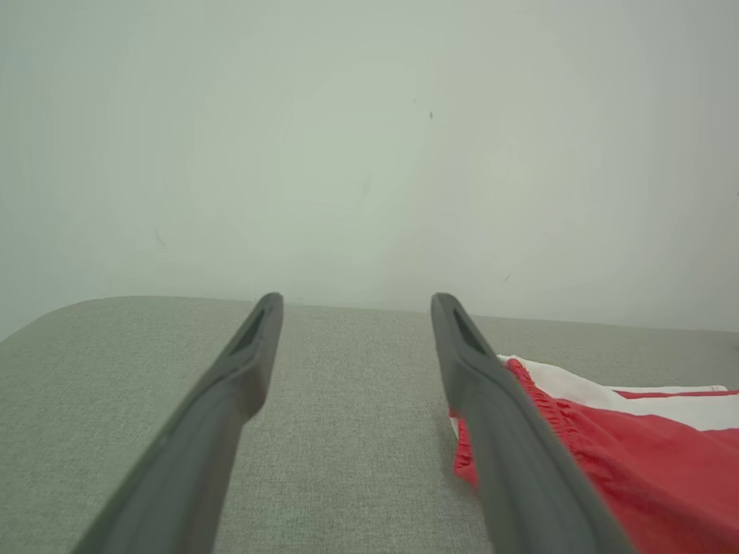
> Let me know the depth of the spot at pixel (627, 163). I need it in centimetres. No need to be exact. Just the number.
61
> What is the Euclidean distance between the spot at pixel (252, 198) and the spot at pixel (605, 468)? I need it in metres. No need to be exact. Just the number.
0.52
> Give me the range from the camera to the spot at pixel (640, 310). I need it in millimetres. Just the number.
707
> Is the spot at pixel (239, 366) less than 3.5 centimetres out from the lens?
No
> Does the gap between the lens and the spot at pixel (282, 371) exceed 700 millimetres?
No
